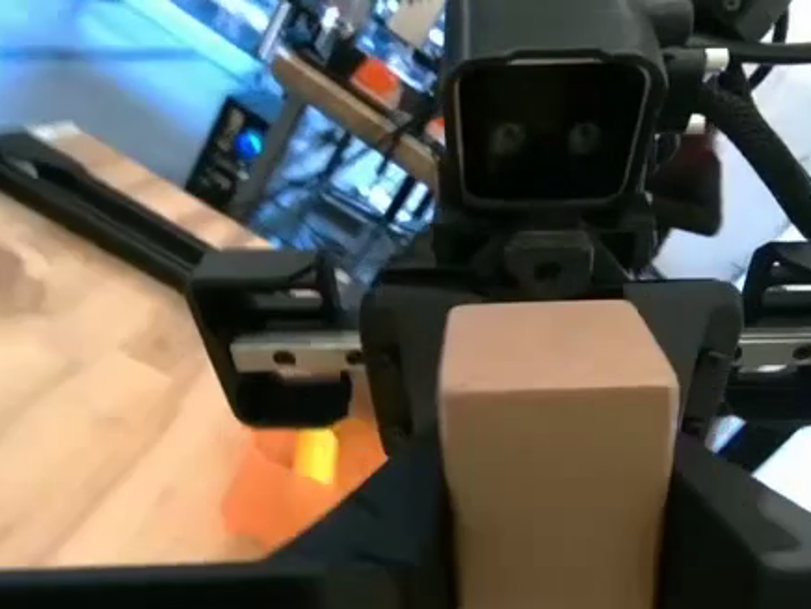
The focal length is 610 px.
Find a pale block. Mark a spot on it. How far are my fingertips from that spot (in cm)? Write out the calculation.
Where the fingertips would meet: at (536, 447), depth ≈ 11.0 cm
Pale block: at (551, 503), depth ≈ 8.0 cm
Forward = object depth − fingertip depth = 8.0 − 11.0 = -3.0 cm
Right of the fingertips ≈ -0.1 cm
Down from the fingertips ≈ 0.3 cm
Straight-line distance = √(forward² + right² + down²) = √((-3.0)² + (-0.1)² + 0.3²) = 3.0 cm
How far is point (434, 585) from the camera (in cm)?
7.5
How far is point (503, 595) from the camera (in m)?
0.087
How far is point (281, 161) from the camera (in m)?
1.938
